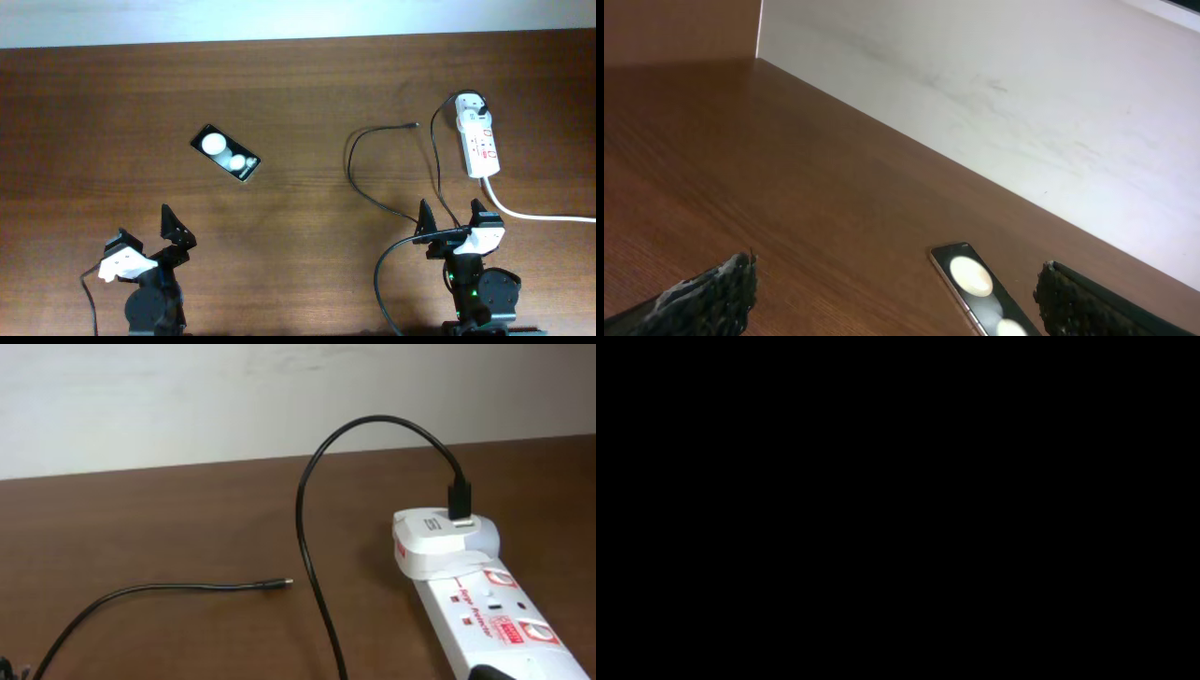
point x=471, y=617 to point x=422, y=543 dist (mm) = 57
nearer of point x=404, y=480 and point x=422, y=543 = point x=422, y=543
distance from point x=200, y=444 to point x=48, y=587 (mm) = 279
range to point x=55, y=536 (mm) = 463
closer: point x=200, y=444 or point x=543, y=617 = point x=543, y=617
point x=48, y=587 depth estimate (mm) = 391
